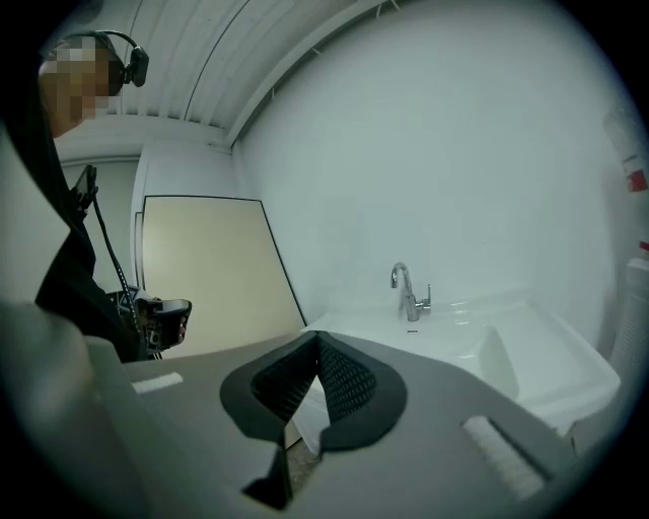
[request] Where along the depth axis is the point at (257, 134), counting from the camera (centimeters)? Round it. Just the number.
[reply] 128
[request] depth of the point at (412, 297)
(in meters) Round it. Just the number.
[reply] 0.58
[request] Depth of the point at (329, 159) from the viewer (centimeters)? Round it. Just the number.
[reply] 81
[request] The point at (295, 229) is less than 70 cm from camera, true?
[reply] no
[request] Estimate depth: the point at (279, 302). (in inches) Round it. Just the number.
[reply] 41
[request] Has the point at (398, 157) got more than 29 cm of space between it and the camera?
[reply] yes
